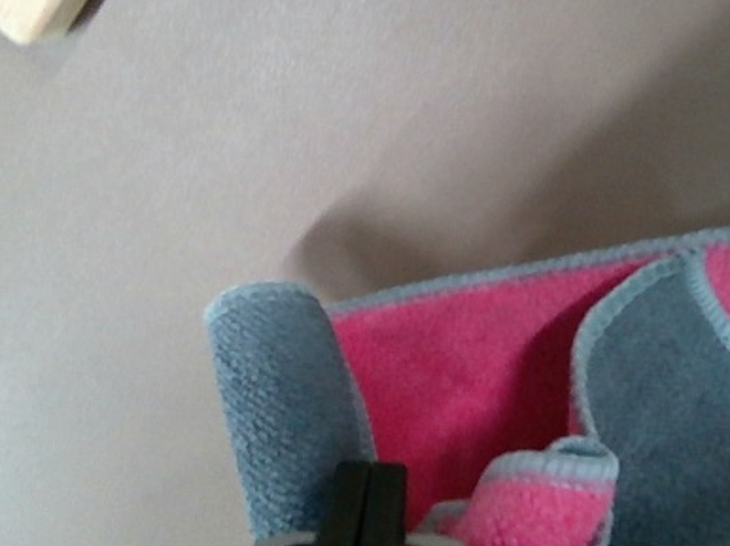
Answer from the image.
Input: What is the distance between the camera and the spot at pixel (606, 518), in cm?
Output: Roughly 14.4cm.
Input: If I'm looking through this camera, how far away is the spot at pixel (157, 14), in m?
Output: Roughly 0.194m.
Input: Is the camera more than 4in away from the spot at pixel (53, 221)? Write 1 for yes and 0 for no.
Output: 1
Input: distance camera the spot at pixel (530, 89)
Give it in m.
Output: Roughly 0.183m.
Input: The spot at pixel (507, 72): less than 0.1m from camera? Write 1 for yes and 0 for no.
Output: 0
